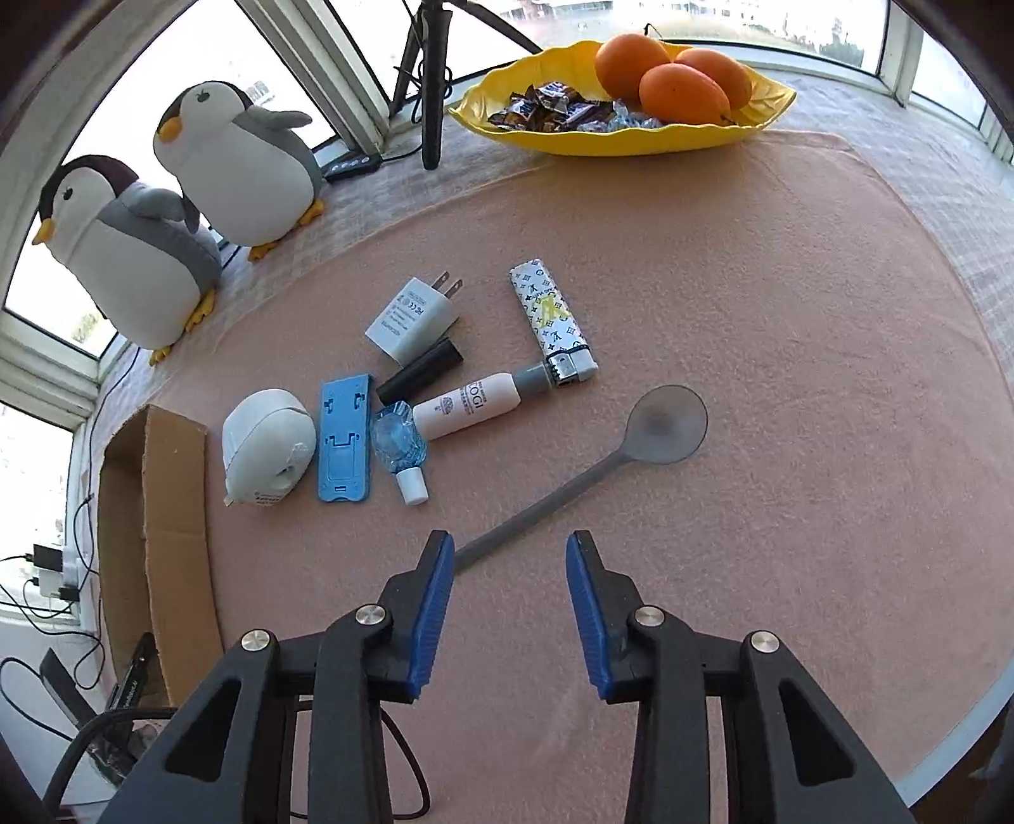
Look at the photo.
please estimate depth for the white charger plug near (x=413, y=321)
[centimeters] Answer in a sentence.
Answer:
The distance from the camera to the white charger plug near (x=413, y=321) is 21.0 cm.
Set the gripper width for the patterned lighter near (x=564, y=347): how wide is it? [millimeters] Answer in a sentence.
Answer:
The patterned lighter near (x=564, y=347) measures 22 mm across.
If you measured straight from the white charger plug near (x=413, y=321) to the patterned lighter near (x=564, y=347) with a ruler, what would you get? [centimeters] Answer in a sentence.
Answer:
From the white charger plug near (x=413, y=321) to the patterned lighter near (x=564, y=347) it is 8.6 cm.
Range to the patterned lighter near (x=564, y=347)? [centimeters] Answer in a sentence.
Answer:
From where the picture was taken, the patterned lighter near (x=564, y=347) is about 19.5 cm away.
